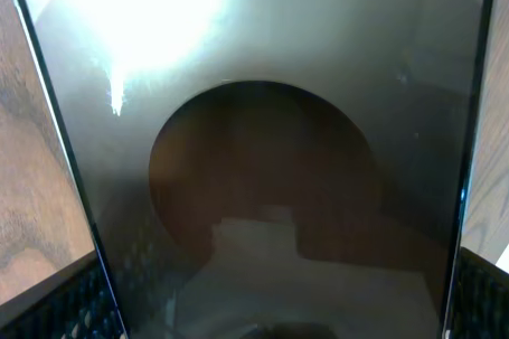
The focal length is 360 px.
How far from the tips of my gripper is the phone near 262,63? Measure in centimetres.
Roughly 5.4 cm.
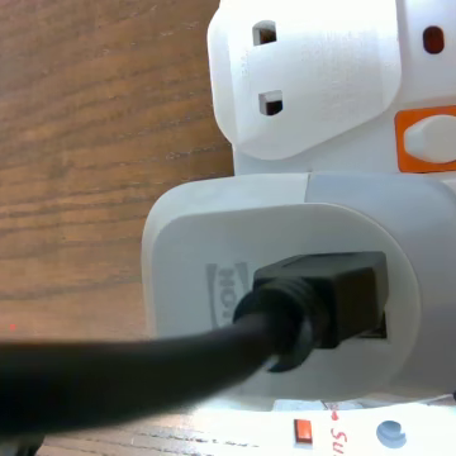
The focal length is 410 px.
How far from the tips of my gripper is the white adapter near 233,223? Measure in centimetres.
Roughly 3.9 cm.
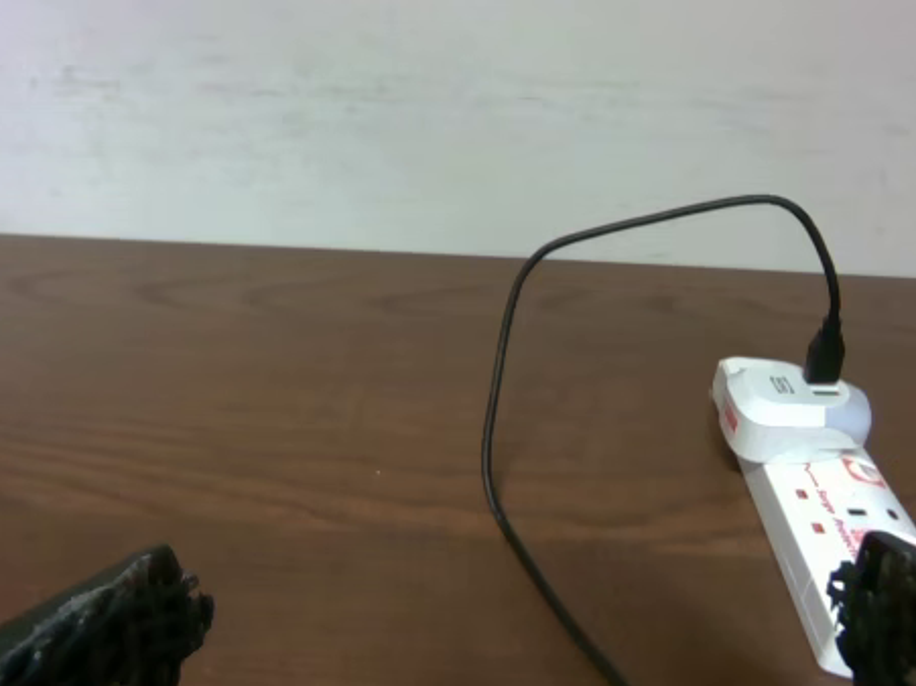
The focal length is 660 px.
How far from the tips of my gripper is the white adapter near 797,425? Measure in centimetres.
Roughly 27.1 cm.
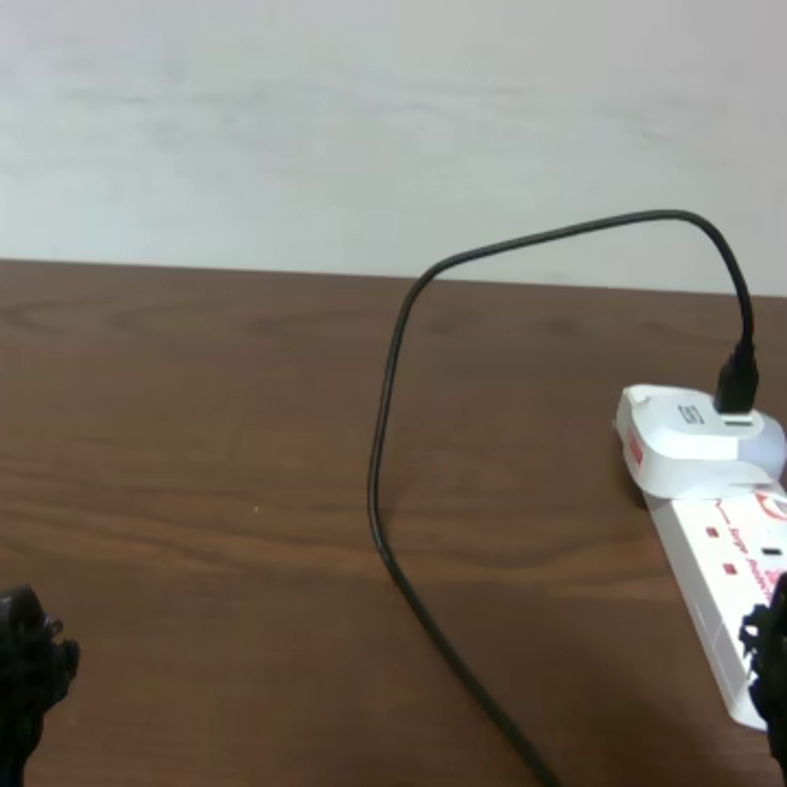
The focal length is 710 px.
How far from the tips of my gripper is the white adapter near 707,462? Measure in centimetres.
Roughly 27.1 cm.
